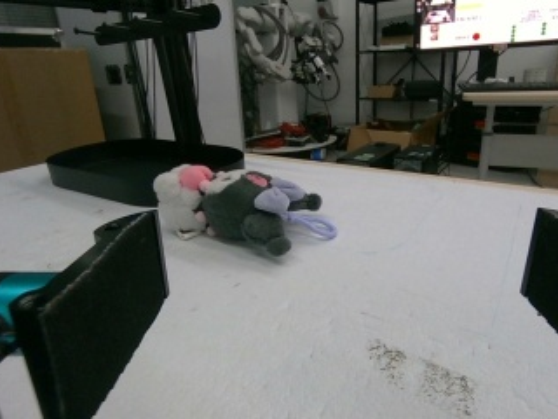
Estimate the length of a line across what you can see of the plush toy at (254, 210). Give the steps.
True span: about 15.1 cm
Edges: (156, 187), (335, 230)
Span in the image = sqrt((335 - 156)^2 + (230 - 187)^2) = 184 px
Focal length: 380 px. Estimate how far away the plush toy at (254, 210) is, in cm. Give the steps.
Depth = focal length * true span / span in the image = 380 * 15.1 / 184 = 31.2 cm
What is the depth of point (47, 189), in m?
0.47
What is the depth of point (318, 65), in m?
3.06
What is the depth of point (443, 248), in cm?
27.9
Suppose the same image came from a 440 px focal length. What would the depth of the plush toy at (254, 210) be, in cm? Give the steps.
Depth = focal length * true span / span in the image = 440 * 15.1 / 184 = 36.1 cm
